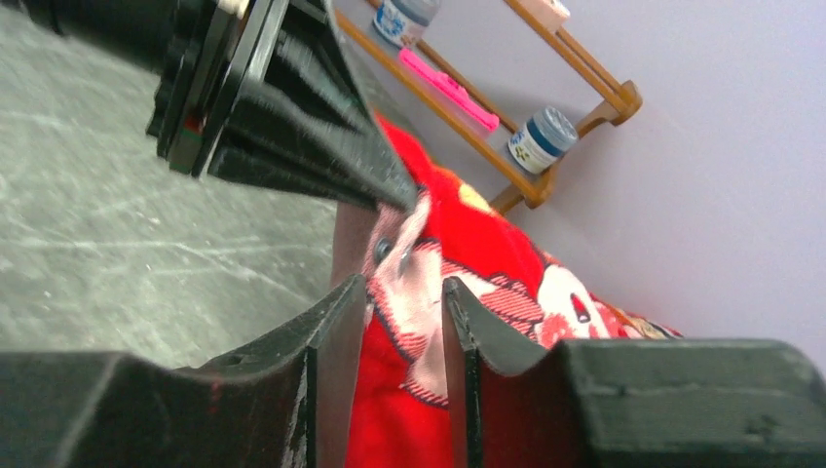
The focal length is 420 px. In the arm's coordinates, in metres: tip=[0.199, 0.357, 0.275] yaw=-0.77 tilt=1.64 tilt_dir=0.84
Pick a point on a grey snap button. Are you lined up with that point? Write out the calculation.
Grey snap button: pixel (383, 248)
Spot straight below the gripper: (383, 305)
Offset right in the image: about -0.003 m
Offset up in the image: about 0.026 m
Image right, in the arm's axes = (cos(yaw), sin(yaw)) = (cos(-0.77), sin(-0.77)) = (0.718, -0.696)
Image up, in the arm's axes = (-sin(yaw), cos(yaw)) = (0.696, 0.718)
Move = offset right * image right + offset up * image up = -0.003 * (0.718, -0.696) + 0.026 * (0.696, 0.718) = (0.016, 0.021) m
Target = tip + move = (0.199, 0.357) + (0.016, 0.021) = (0.215, 0.378) m
Distance to move = sqrt(0.016^2 + 0.021^2) = 0.026 m
Lined up (within 0.02 m)? 0.026 >= 0.02, so no
